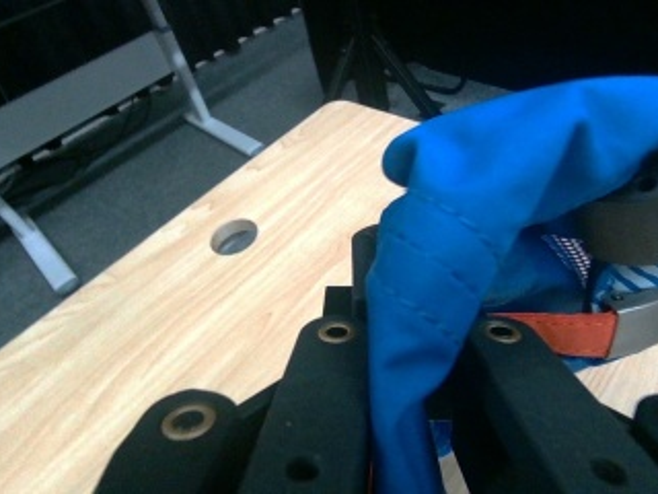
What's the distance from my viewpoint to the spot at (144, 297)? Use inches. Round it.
17 in
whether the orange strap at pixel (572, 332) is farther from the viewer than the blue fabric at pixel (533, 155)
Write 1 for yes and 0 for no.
1
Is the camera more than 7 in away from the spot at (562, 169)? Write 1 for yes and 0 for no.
0
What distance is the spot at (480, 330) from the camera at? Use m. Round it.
0.07 m
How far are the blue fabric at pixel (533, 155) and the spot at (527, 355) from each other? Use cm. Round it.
3 cm
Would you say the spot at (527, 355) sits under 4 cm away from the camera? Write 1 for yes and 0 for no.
0
